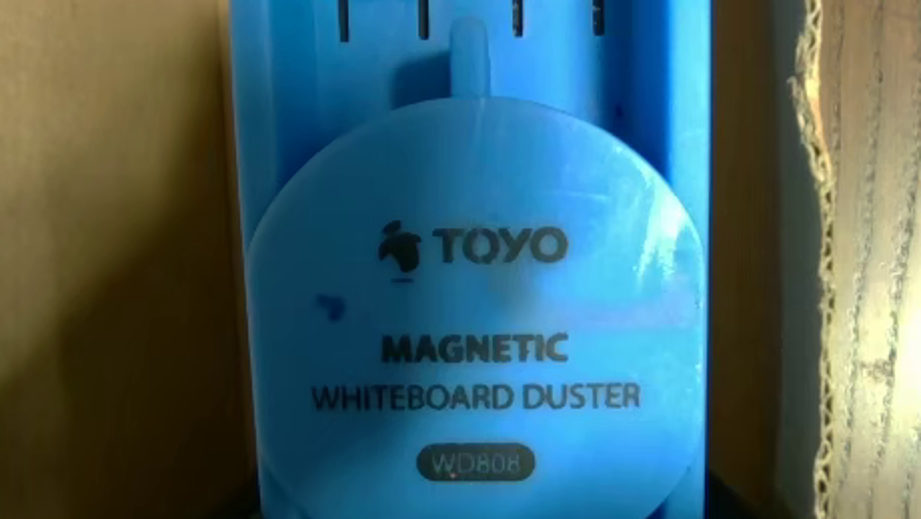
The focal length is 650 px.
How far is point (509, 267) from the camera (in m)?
0.068
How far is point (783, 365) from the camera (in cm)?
16.3
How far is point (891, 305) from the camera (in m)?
0.156
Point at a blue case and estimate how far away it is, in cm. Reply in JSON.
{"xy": [471, 41], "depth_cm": 7.4}
